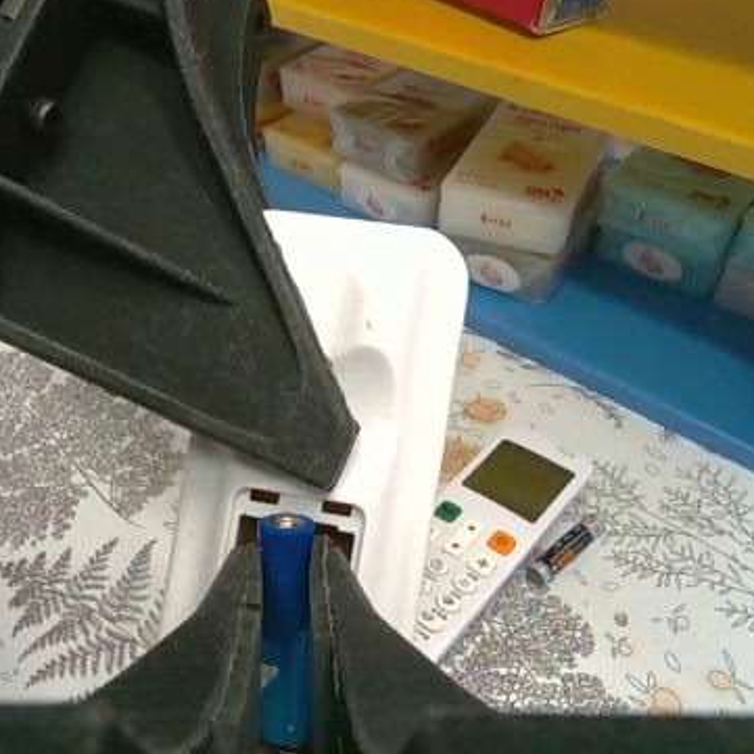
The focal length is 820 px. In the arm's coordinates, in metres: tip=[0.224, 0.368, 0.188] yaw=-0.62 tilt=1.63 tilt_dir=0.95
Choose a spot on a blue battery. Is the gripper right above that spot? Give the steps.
Blue battery: pixel (285, 531)
Spot straight below the gripper: (289, 567)
Error right in the picture ≈ 0.001 m
Error up in the picture ≈ -0.002 m
Picture right, in the arm's axes = (cos(yaw), sin(yaw)) = (cos(-0.62), sin(-0.62)) = (0.814, -0.581)
Picture up, in the arm's axes = (-sin(yaw), cos(yaw)) = (0.581, 0.814)
Move = error right × picture right + error up × picture up = 0.001 × (0.814, -0.581) + (-0.002) × (0.581, 0.814) = (0.000, -0.002) m
Target = tip + move = (0.224, 0.368) + (0.000, -0.002) = (0.224, 0.366) m
Length of the move = √(0.000² + (-0.002)²) = 0.002 m
Lined up (within 0.02 m)? 0.002 < 0.02, so yes
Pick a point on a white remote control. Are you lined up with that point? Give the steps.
White remote control: pixel (493, 514)
Spot straight below the gripper: (289, 567)
Error right in the picture ≈ 0.075 m
Error up in the picture ≈ 0.132 m
Picture right, in the arm's axes = (cos(yaw), sin(yaw)) = (cos(-0.62), sin(-0.62)) = (0.814, -0.581)
Picture up, in the arm's axes = (-sin(yaw), cos(yaw)) = (0.581, 0.814)
Move = error right × picture right + error up × picture up = 0.075 × (0.814, -0.581) + 0.132 × (0.581, 0.814) = (0.138, 0.064) m
Target = tip + move = (0.224, 0.368) + (0.138, 0.064) = (0.362, 0.432) m
Length of the move = √(0.138² + 0.064²) = 0.152 m
Lined up (within 0.02 m)? 0.152 ≥ 0.02, so no
